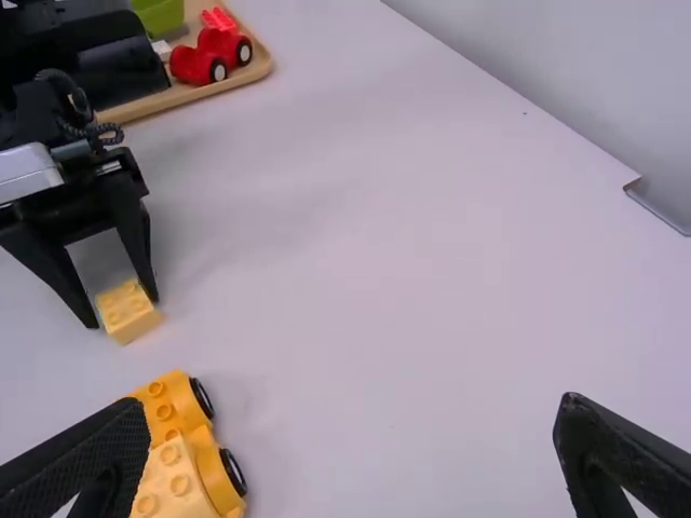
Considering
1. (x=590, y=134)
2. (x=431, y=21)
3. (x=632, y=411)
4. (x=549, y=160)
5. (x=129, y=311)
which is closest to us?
(x=632, y=411)

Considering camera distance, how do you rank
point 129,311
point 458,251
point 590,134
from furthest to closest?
point 590,134
point 458,251
point 129,311

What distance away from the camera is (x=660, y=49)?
1.117ft

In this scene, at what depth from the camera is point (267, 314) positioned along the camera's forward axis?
0.981 feet

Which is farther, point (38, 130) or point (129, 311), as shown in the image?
point (129, 311)

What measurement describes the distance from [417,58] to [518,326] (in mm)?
361

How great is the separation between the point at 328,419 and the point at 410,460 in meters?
0.053

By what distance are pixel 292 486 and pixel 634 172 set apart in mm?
381

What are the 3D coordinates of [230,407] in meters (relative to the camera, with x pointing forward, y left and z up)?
(0.260, 0.072, -0.088)

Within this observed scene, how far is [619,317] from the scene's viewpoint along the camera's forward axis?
0.939 ft

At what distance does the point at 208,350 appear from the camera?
0.932 feet

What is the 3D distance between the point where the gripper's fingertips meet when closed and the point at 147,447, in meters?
0.048

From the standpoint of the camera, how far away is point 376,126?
423mm

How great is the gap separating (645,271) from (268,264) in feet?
0.920

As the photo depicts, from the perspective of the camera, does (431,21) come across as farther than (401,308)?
Yes

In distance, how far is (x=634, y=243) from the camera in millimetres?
324

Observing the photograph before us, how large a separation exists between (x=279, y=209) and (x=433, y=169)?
143mm

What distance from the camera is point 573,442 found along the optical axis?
0.087m

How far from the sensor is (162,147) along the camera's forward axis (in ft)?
1.370

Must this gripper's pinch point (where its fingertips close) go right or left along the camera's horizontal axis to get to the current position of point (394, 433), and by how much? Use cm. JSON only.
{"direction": "right", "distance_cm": 2.7}

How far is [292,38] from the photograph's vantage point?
542 mm

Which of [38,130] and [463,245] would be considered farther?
[463,245]

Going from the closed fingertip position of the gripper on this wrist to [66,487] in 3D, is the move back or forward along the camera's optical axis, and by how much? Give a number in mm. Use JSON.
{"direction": "back", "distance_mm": 25}

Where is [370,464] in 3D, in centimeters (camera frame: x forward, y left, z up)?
(23.7, -1.4, -11.3)

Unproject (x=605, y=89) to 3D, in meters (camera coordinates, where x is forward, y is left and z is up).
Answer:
(0.391, -0.241, 0.163)

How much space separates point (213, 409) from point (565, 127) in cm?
40.3

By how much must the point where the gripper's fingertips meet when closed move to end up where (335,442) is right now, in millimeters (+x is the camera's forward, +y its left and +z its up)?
(151, 7, -69)
